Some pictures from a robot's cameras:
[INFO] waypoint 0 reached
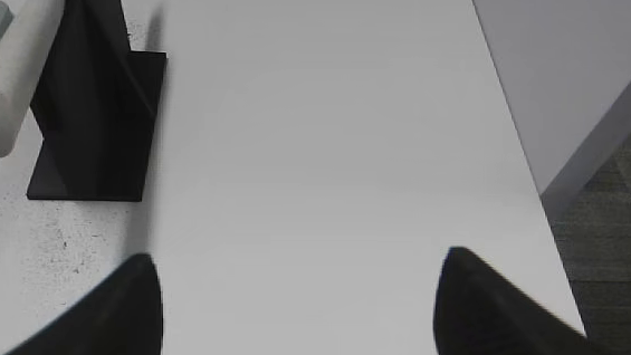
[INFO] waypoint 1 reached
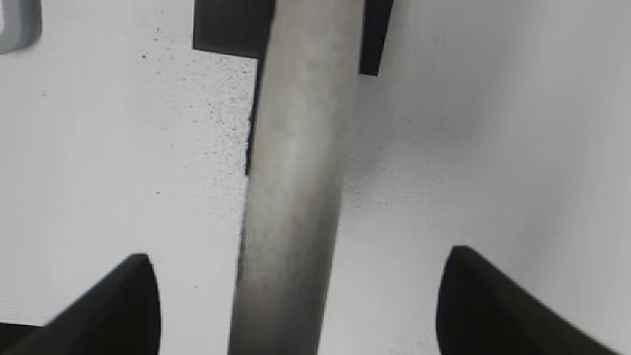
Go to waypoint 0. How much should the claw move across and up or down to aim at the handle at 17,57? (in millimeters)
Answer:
134 millimeters to the left, 18 millimeters up
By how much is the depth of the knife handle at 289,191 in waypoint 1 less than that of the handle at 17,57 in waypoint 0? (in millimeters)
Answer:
167 millimeters
